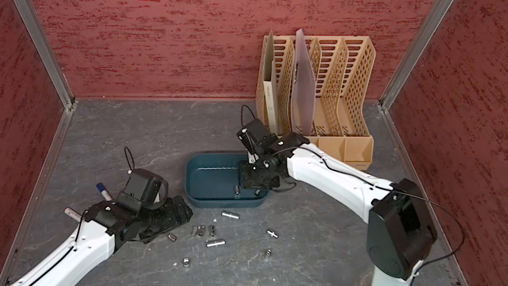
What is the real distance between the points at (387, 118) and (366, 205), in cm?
87.3
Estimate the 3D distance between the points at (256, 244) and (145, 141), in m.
0.488
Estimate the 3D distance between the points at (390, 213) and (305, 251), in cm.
45.6
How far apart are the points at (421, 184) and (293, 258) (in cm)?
52.6
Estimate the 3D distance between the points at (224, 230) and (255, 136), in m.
0.342
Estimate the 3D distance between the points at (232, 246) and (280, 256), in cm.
12.9
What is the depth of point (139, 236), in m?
0.748
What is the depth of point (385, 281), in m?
0.562
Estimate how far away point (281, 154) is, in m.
0.626
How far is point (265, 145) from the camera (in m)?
0.709
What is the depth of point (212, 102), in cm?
123.3
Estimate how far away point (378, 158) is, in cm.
107.8
